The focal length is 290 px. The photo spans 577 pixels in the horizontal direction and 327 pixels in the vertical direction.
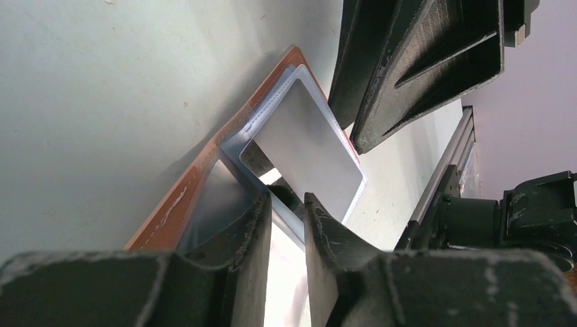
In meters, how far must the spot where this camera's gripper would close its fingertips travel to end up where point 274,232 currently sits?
0.02

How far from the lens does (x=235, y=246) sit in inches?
3.16

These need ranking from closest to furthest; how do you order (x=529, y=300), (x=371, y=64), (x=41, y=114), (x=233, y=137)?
(x=529, y=300) < (x=41, y=114) < (x=233, y=137) < (x=371, y=64)

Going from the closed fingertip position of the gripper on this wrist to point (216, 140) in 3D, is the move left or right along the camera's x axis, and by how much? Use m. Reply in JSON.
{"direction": "left", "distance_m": 0.032}

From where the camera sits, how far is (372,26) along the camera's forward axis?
15.5 cm

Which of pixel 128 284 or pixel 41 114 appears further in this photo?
pixel 41 114

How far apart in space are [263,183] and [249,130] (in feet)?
0.09

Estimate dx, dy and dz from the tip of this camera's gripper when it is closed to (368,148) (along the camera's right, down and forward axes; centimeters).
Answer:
(4.3, -2.6, 0.6)

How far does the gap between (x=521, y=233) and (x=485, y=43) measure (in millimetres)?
254

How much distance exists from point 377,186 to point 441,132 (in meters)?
0.22

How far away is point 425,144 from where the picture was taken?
14.42 inches

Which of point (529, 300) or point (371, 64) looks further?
point (371, 64)

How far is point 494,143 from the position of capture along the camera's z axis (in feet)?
1.97

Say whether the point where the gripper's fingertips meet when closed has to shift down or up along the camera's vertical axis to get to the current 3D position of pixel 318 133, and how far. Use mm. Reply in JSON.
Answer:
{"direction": "up", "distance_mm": 35}

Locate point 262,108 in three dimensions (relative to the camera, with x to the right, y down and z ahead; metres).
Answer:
(-0.013, -0.027, 0.143)

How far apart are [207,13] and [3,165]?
0.311 ft

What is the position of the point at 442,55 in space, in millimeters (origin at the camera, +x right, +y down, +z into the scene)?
(73, -52, 139)

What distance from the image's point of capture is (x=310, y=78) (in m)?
0.17

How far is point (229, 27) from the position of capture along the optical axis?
140mm

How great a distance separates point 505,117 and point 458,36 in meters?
0.54

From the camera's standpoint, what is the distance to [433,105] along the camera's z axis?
152 millimetres

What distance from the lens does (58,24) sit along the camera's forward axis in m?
0.09

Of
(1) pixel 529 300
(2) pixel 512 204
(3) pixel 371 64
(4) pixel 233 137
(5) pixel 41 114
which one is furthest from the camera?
(2) pixel 512 204

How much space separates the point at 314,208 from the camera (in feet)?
0.38

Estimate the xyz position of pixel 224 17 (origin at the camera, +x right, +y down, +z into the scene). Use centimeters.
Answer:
(-3.1, -7.0, 13.8)

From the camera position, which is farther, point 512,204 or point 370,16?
point 512,204

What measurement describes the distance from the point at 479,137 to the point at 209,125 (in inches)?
25.53
